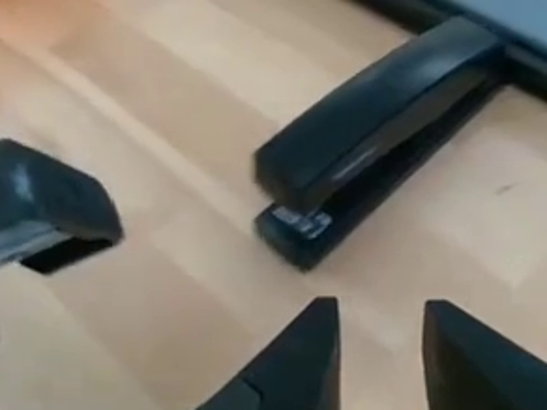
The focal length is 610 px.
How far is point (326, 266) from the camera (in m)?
0.285
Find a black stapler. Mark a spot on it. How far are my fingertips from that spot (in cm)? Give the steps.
Where the fingertips would meet: at (379, 329), depth ~ 10.9 cm
Black stapler: at (336, 161), depth ~ 25.2 cm
Ahead = object depth - fingertip depth = 25.2 - 10.9 = 14.3 cm
Right of the fingertips ~ -0.4 cm
Down from the fingertips ~ -4.5 cm
Total distance = sqrt(ahead**2 + right**2 + down**2) = sqrt(14.3**2 + (-0.4)**2 + (-4.5)**2) = 15.0 cm
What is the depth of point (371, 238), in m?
0.291
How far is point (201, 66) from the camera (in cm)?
35.9
